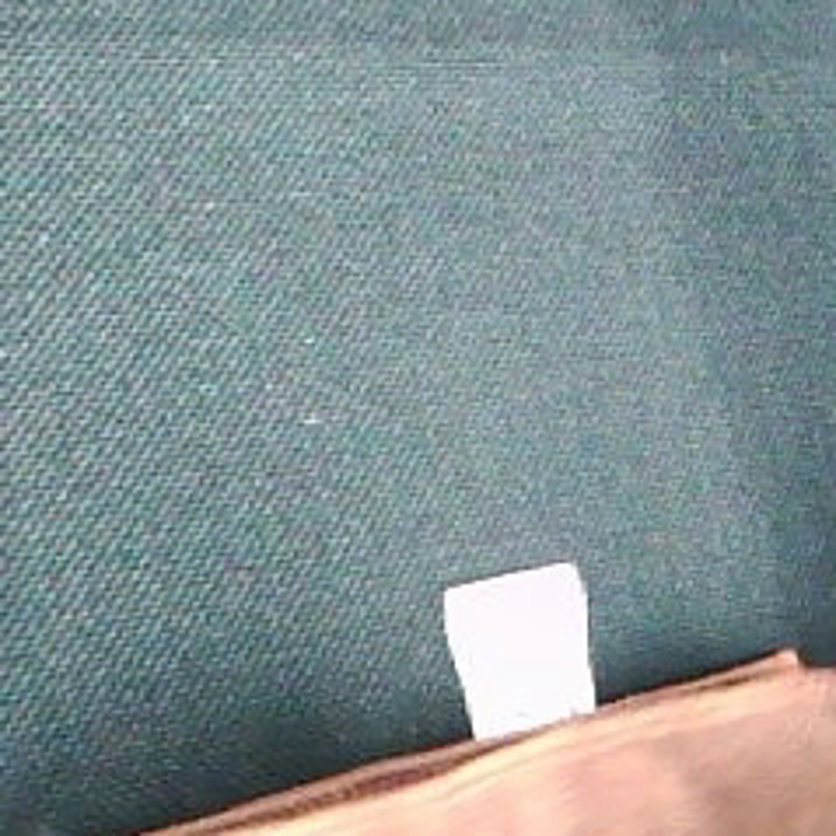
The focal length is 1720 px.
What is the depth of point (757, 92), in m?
0.374
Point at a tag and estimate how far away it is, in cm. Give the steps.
Location: (515, 627)
Edges: (506, 574), (544, 727)
Apparent size = √((544 − 506)² + (727 − 574)²) = 158 px
Physical size ≈ 2.8 cm
Depth = focal length × physical size / apparent size = 1720 × 2.8 / 158 = 30.5 cm
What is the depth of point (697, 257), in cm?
35.5
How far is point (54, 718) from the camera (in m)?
0.266
